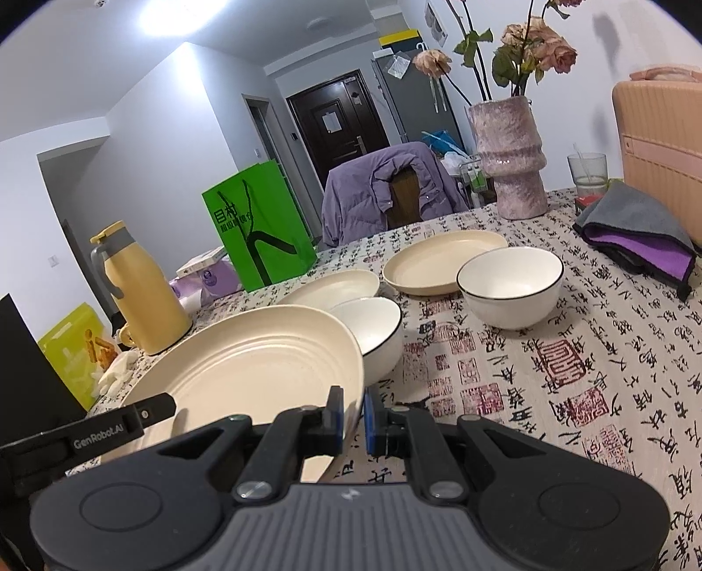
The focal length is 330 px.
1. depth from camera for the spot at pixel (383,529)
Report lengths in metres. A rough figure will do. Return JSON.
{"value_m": 0.05}
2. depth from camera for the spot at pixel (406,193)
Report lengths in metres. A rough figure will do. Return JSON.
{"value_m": 1.24}
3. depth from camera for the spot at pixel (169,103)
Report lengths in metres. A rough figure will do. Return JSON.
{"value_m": 2.33}
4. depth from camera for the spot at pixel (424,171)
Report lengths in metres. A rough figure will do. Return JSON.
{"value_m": 1.15}
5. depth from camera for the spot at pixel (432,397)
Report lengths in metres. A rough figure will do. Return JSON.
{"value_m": 0.29}
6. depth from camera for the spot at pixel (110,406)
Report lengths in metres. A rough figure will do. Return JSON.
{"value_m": 0.53}
